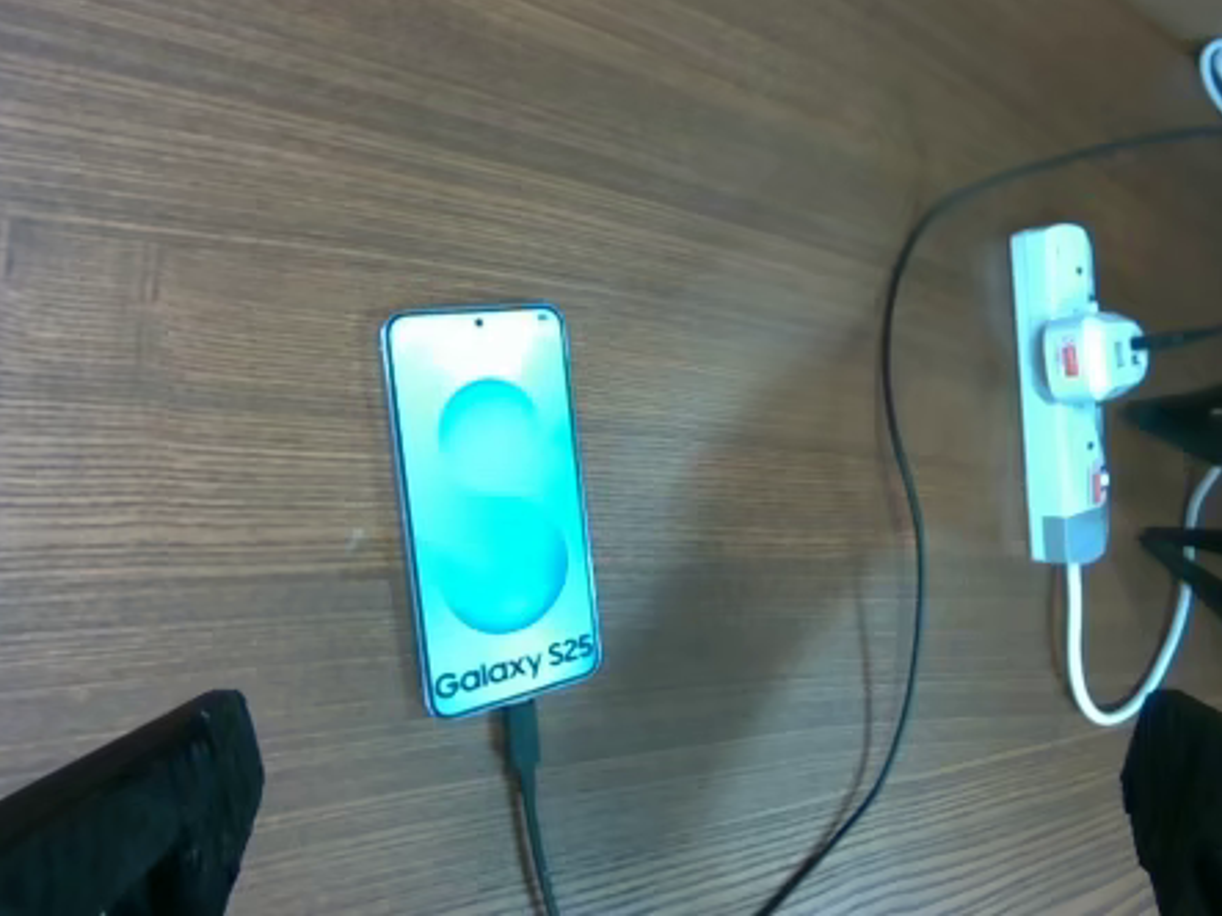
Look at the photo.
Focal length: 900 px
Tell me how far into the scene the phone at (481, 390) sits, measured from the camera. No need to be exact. About 33 centimetres from the camera.
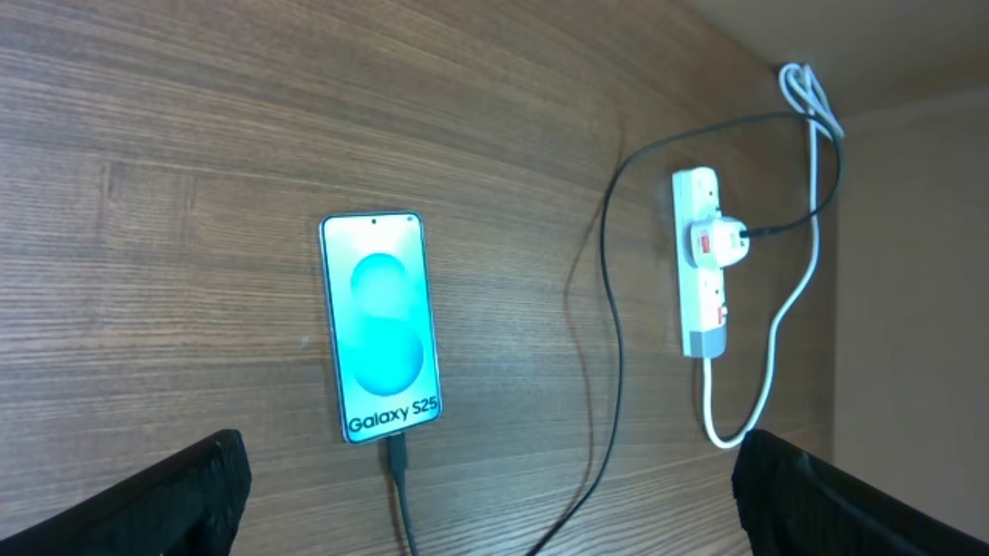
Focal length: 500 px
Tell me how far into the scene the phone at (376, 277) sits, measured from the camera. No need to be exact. About 33 centimetres from the camera.
